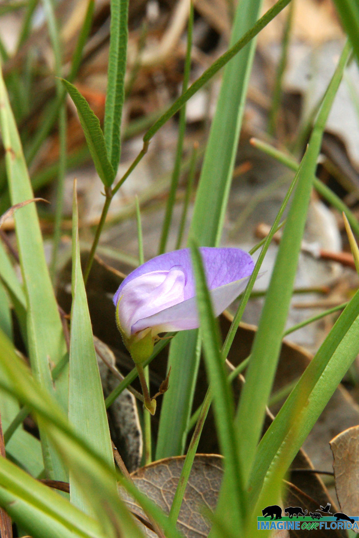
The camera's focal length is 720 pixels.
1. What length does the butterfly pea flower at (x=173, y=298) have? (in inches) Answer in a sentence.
Measured end to end, the butterfly pea flower at (x=173, y=298) is approximately 1.3 inches.
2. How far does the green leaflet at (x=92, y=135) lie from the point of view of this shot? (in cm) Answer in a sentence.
From the viewpoint of this photo, the green leaflet at (x=92, y=135) is 16.6 centimetres away.
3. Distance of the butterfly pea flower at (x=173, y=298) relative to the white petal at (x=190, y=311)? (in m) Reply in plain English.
Straight-line distance, the white petal at (x=190, y=311) to the butterfly pea flower at (x=173, y=298): 0.011 metres.
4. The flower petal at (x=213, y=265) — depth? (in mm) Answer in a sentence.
Seen from the camera, the flower petal at (x=213, y=265) lies at a depth of 160 millimetres.
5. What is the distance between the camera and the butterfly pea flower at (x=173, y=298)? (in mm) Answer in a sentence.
Measured from the camera, the butterfly pea flower at (x=173, y=298) is 163 millimetres away.
